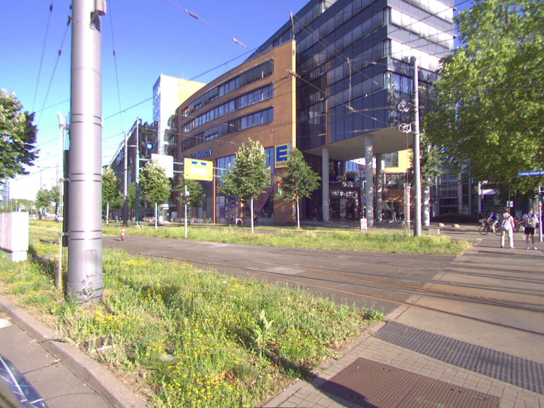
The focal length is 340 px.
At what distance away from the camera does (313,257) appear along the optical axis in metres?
13.0

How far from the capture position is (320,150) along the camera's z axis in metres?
44.6

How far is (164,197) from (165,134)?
155 feet

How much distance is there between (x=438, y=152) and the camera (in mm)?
25007

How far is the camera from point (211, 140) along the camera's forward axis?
184 ft

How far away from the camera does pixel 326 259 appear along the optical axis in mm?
12437

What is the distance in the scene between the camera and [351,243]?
18440 millimetres

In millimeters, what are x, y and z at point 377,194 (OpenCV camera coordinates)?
(14966, -1239, 47698)

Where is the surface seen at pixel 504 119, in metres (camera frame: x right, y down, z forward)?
(16.34, -5.76, 23.49)

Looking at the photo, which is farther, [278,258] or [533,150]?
[533,150]

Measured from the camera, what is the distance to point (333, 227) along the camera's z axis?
37975 mm

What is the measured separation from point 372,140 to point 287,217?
545 inches

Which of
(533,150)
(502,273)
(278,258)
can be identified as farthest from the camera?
(533,150)

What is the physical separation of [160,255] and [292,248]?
6.12 metres

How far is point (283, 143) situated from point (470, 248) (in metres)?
31.2

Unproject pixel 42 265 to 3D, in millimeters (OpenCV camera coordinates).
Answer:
(-6231, 1620, 9329)

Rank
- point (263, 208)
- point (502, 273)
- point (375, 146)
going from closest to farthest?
1. point (502, 273)
2. point (375, 146)
3. point (263, 208)

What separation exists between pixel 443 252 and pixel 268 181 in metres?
12.3

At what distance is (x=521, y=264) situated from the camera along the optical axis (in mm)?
11000

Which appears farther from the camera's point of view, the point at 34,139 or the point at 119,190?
the point at 119,190

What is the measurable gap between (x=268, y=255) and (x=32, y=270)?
7.85 m

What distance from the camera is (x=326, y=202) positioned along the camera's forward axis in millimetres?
42785
